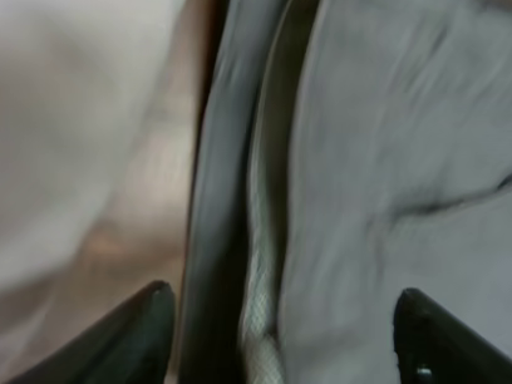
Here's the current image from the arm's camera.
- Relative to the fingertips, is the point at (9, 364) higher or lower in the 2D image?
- lower
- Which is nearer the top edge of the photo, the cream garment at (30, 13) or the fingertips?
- the cream garment at (30, 13)
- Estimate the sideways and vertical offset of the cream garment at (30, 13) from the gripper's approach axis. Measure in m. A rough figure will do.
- 0.07 m to the left and 0.06 m up
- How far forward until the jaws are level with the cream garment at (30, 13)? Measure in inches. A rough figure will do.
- 2 in
